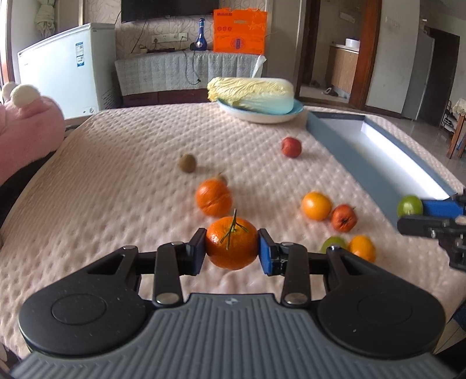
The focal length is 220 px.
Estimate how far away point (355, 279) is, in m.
0.062
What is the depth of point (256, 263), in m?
0.190
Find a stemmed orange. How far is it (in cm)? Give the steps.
Pixel: (232, 246)
Opposite edges: (208, 256), (256, 228)
Apparent size = √((256 - 208)² + (256 - 228)²) = 56 px
Actual size ≈ 3.5 cm
Depth = focal length × actual size / apparent size = 220 × 3.5 / 56 = 13.8 cm
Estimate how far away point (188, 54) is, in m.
1.463
